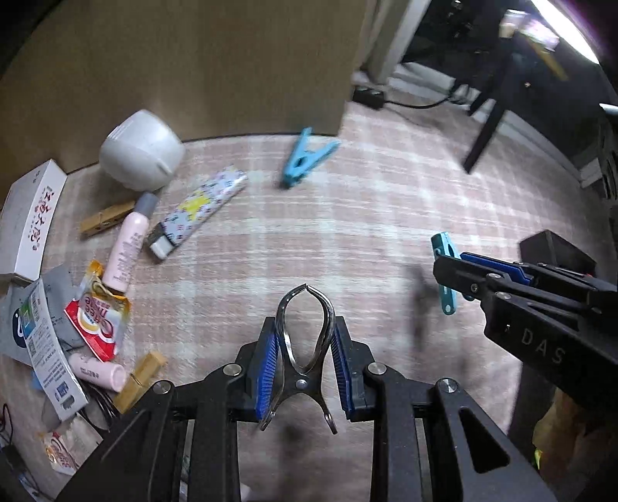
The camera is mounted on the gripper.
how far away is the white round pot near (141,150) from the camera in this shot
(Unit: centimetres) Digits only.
10.7

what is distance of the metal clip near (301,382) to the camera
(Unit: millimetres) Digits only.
100

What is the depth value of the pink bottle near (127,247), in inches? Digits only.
4.7

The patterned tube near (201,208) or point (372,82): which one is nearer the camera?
patterned tube near (201,208)

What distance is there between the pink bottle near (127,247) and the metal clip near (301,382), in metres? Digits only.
0.131

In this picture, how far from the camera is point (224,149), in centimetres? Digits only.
16.5

